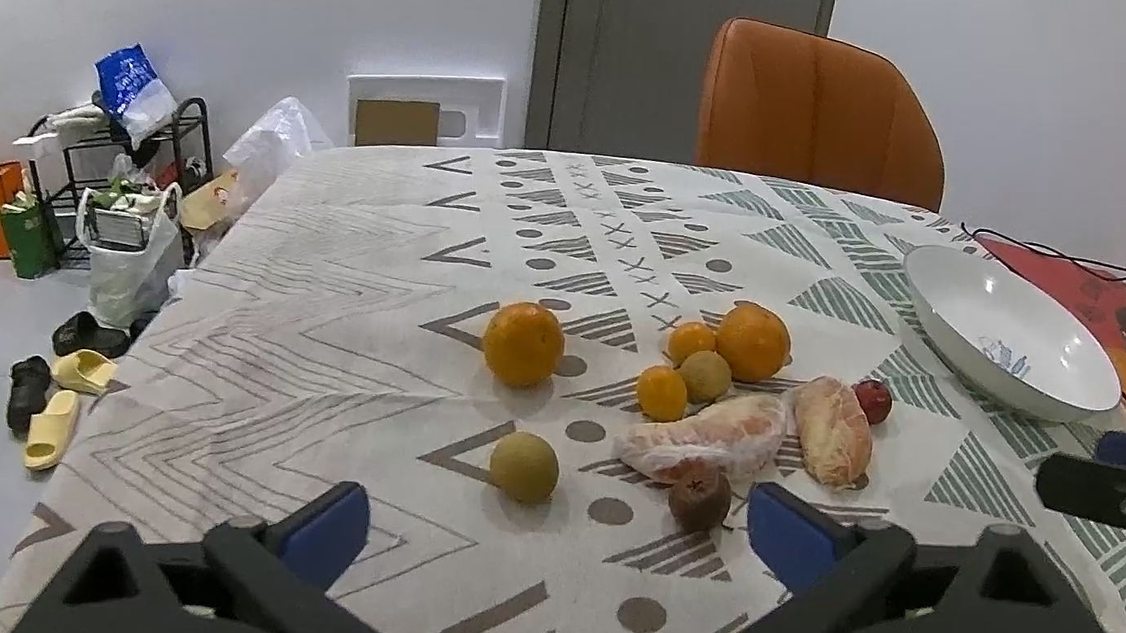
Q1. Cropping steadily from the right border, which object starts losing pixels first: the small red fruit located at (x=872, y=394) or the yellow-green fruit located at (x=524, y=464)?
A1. the small red fruit

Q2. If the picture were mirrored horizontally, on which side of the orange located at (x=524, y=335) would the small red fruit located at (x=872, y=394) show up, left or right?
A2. left

